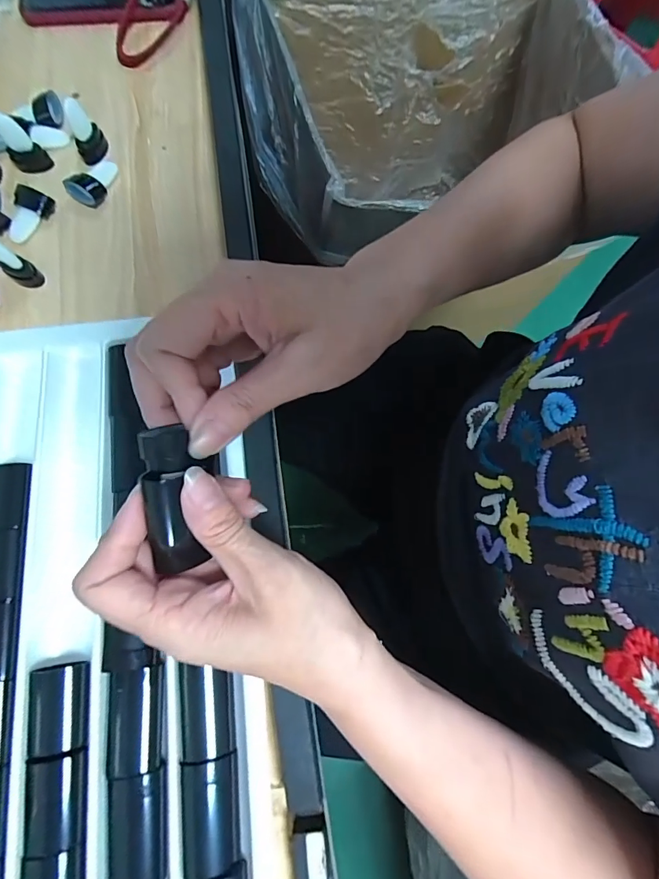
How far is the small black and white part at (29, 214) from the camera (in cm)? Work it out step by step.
Edge pixels: (21, 184), (21, 244)
Actual size ≈ 5.4 cm
Size in the image = 244 − 184 = 60 px
Focal length ≈ 420 px
Distance = focal length × actual size / size in the image = 420 × 5.4 / 60 = 37.8 cm
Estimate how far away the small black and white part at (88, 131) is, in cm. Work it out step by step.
Edge pixels: (67, 96), (100, 162)
Actual size ≈ 6.7 cm
Size in the image = √((100 − 67)² + (162 − 96)²) = 74 px
Distance = focal length × actual size / size in the image = 420 × 6.7 / 74 = 38.0 cm
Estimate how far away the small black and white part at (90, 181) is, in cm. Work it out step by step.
Edge pixels: (66, 192), (117, 167)
Actual size ≈ 5.3 cm
Size in the image = √((117 − 66)² + (192 − 167)²) = 57 px
Distance = focal length × actual size / size in the image = 420 × 5.3 / 57 = 39.1 cm
